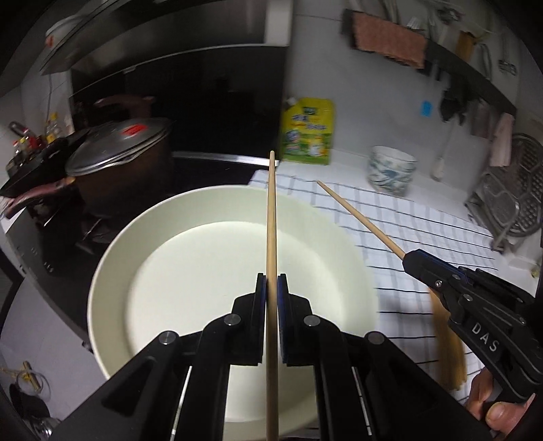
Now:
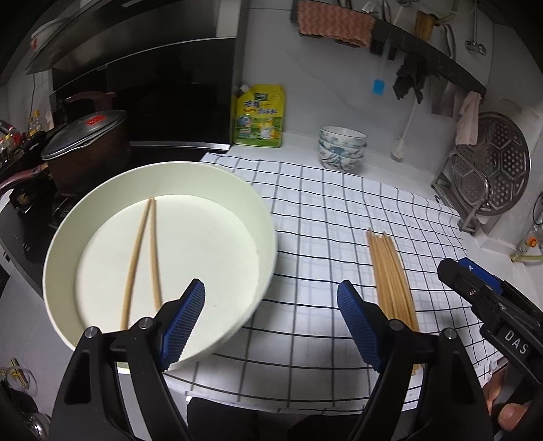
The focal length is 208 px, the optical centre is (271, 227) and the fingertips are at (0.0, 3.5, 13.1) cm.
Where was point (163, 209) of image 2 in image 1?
[225, 238]
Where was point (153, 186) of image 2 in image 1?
[210, 211]
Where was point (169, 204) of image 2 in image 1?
[232, 233]
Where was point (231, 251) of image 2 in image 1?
[313, 289]
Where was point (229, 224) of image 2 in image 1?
[304, 259]
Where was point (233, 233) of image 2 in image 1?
[311, 269]
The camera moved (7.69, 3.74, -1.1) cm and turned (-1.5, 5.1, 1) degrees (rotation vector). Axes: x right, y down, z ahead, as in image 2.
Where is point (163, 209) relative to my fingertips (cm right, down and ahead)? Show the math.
In image 1: (225, 238)
Lens distortion: too large to triangulate
Depth by eye ≈ 28.6 cm
Right of the camera ≈ -16.4 cm
Down from the camera ≈ -2.7 cm
Offset = (right, down, depth) − fingertips = (-16.4, -2.7, 28.6) − (0.0, 3.5, 13.1) = (-16.4, -6.2, 15.5) cm
Between the fingers? no
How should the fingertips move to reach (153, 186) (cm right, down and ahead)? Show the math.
In image 1: (210, 211)
Lens distortion: too large to triangulate
Depth by eye ≈ 29.0 cm
Right of the camera ≈ -18.8 cm
Down from the camera ≈ -6.6 cm
Offset = (right, down, depth) − fingertips = (-18.8, -6.6, 29.0) − (0.0, 3.5, 13.1) = (-18.8, -10.1, 15.9) cm
Between the fingers? no
